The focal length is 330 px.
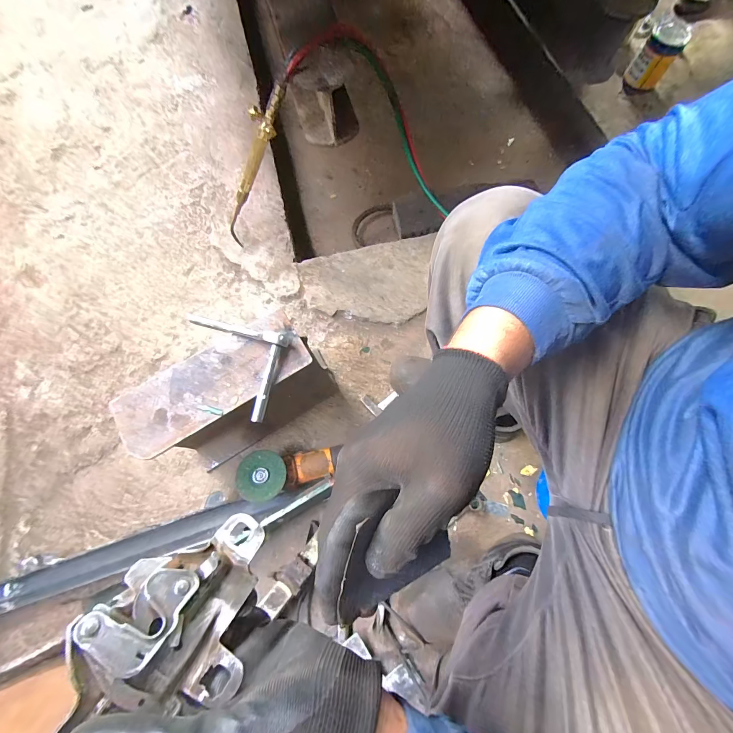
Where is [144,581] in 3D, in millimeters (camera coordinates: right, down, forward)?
(-140, 135, 208)

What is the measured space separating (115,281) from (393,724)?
1.089 m

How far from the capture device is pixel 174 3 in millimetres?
1213

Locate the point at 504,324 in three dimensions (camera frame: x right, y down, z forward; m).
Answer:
(0.091, -0.028, 0.218)

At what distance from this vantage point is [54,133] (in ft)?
3.475

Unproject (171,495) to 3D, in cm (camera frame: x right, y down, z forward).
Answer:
(-43.8, 28.9, 74.2)

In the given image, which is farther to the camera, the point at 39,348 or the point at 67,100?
the point at 67,100

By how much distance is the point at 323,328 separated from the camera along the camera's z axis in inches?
33.54

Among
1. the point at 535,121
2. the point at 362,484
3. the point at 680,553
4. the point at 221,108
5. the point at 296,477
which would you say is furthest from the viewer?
the point at 535,121

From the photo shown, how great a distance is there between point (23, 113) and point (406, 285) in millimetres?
1411

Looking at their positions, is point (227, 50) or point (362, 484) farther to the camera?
point (227, 50)

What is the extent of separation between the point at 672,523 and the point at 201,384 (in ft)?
1.954

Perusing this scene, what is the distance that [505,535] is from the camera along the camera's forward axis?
676mm

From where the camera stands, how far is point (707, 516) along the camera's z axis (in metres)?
0.241

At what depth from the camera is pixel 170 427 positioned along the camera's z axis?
533 mm

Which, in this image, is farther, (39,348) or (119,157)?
(119,157)

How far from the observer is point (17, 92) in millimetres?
1130

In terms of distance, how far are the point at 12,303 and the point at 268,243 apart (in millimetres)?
700

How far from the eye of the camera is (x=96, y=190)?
0.999 m

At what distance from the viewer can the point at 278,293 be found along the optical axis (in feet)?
2.861

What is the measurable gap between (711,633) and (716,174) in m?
0.310

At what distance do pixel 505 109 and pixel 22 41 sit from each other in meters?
1.789

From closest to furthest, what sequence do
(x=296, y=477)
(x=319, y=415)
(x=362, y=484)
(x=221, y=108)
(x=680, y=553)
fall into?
1. (x=362, y=484)
2. (x=680, y=553)
3. (x=296, y=477)
4. (x=319, y=415)
5. (x=221, y=108)
